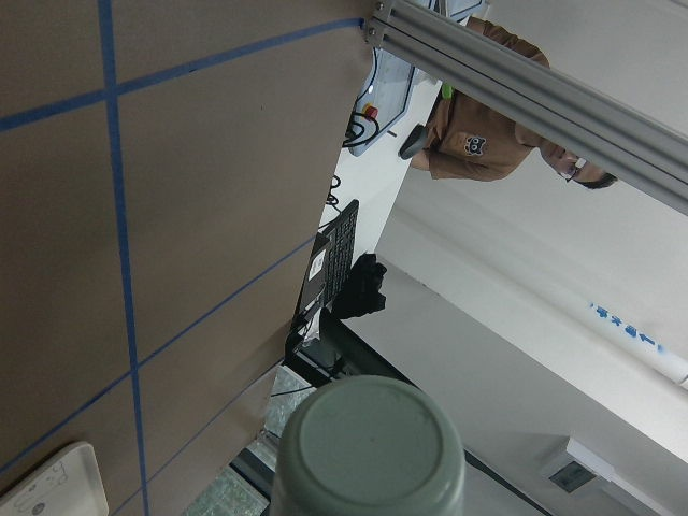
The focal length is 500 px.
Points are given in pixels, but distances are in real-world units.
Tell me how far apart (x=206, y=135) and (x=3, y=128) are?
19.8 cm

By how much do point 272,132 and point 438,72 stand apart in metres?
0.217

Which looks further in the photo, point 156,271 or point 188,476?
point 188,476

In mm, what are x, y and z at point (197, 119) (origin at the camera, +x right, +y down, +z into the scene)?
(-139, -133, 474)

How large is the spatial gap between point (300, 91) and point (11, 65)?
13.17 inches

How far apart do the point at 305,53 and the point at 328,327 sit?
28.43 inches

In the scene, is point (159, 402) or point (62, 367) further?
point (159, 402)

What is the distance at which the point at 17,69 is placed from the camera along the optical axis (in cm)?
31.1

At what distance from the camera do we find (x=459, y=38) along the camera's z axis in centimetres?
58.9

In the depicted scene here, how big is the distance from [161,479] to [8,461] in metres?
0.487

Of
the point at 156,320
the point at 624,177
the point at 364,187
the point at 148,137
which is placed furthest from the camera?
the point at 364,187

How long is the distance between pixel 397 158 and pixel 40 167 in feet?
3.671

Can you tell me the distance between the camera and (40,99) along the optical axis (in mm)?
334

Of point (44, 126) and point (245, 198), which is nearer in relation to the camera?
point (44, 126)

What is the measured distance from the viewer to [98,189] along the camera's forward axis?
1.386 feet

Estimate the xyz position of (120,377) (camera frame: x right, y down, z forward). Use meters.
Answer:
(-0.281, 0.149, 0.629)

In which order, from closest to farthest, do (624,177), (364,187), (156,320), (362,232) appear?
(624,177)
(156,320)
(364,187)
(362,232)

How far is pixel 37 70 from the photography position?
322 millimetres

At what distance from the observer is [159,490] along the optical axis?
1004 mm

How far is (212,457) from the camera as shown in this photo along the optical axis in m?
1.176

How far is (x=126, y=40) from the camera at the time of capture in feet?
1.188

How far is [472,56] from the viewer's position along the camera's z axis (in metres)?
0.587

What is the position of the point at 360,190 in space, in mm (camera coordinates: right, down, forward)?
(43, -178, 1281)
